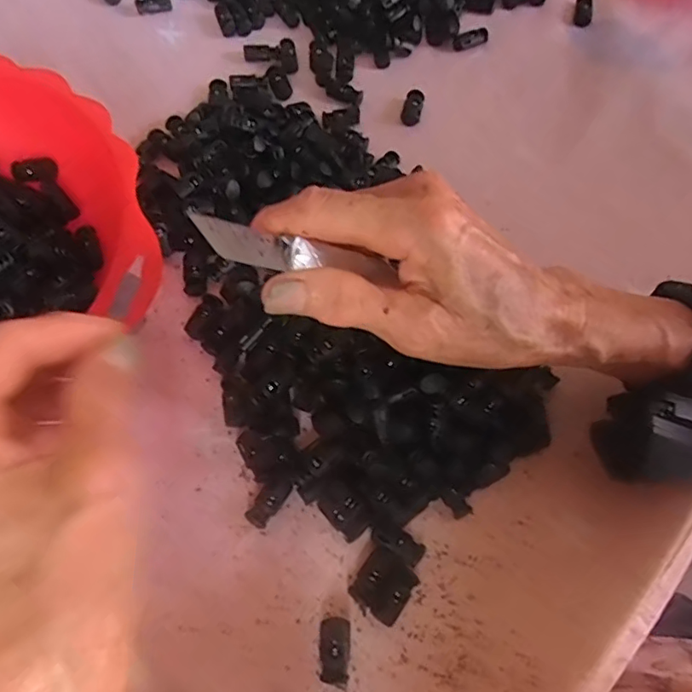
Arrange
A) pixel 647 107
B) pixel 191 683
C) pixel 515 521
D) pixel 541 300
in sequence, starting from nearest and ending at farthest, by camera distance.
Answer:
pixel 541 300 < pixel 191 683 < pixel 515 521 < pixel 647 107

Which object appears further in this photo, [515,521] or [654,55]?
[654,55]

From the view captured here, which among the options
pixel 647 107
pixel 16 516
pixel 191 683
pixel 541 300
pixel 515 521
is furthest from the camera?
pixel 647 107

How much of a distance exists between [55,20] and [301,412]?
15.16 inches

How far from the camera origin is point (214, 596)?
273 millimetres

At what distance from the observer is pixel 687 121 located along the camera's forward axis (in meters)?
0.414

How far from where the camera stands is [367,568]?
0.897ft

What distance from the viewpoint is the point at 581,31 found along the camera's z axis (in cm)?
45.5

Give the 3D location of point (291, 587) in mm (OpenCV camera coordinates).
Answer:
(-27, 120, 276)

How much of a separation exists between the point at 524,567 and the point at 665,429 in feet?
0.318

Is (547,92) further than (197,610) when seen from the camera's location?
Yes

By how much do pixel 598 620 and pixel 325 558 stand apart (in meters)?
0.137

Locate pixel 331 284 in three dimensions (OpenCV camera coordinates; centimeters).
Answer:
(-0.5, -2.3, 20.9)

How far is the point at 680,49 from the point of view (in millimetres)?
449

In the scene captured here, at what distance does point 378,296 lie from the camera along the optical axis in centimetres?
21.2

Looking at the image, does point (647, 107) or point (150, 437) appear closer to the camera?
point (150, 437)

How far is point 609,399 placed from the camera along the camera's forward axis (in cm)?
29.6

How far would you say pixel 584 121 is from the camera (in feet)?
1.344

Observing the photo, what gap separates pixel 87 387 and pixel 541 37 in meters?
0.449

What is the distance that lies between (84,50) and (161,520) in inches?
14.42

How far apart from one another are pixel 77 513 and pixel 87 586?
0.019 meters

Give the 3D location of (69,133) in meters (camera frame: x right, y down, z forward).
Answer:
(-0.156, -0.120, 0.313)

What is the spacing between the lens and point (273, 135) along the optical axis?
36.1cm
